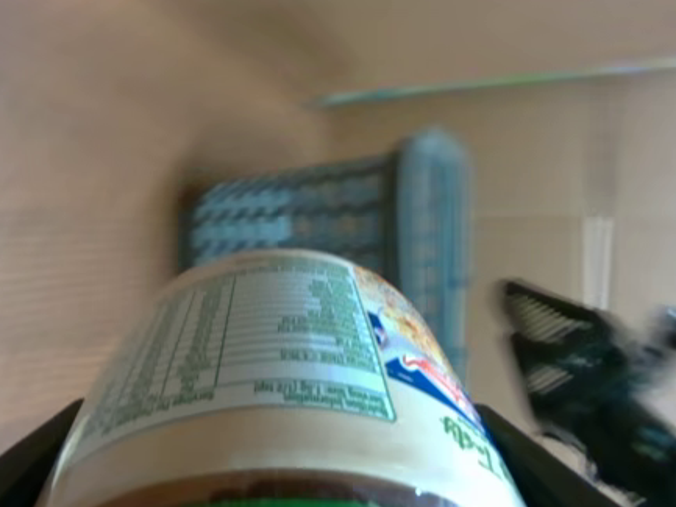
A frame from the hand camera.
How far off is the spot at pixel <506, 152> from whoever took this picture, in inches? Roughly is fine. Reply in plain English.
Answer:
The spot at pixel <506, 152> lies at roughly 34 inches from the camera.
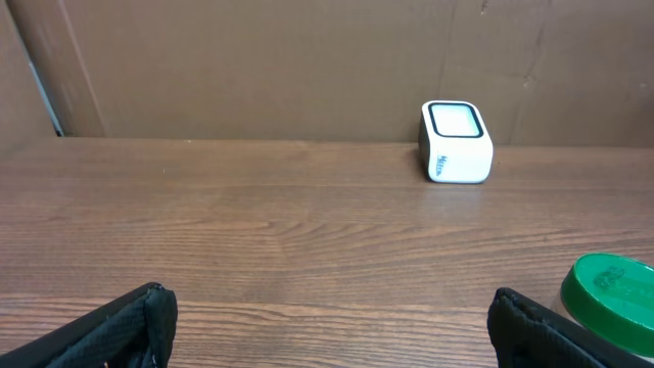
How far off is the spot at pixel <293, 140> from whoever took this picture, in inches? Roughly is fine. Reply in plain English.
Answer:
The spot at pixel <293, 140> lies at roughly 26 inches from the camera.
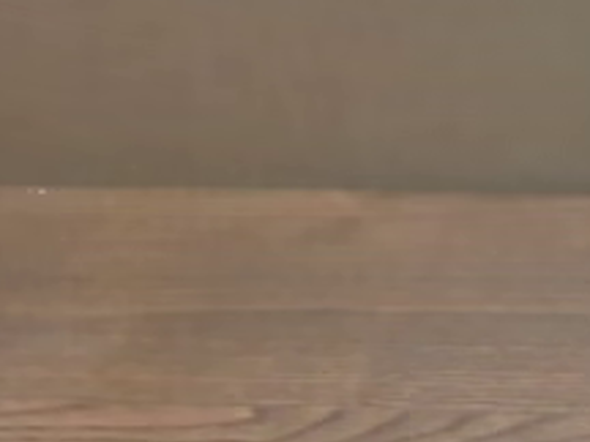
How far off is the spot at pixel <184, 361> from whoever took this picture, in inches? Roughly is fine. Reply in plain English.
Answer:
The spot at pixel <184, 361> lies at roughly 18 inches from the camera.
